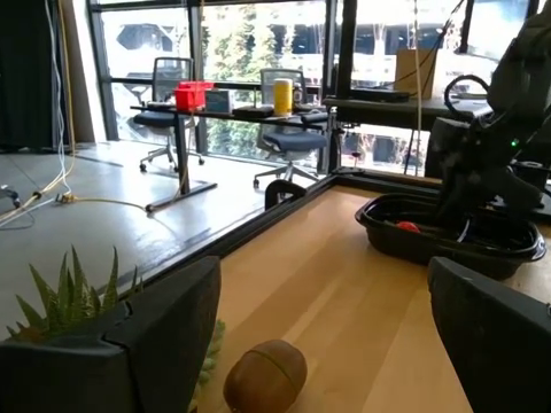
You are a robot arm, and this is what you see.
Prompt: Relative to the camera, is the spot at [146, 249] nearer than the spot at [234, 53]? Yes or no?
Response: yes

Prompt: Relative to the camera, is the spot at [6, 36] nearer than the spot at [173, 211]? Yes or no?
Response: no

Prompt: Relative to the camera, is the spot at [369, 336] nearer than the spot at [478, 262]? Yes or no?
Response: yes

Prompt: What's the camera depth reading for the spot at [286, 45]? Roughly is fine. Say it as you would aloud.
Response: three hundred nineteen centimetres

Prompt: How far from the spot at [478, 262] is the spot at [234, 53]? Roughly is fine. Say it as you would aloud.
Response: three hundred thirty-seven centimetres

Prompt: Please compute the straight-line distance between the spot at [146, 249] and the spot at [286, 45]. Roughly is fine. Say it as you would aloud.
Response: two hundred eleven centimetres

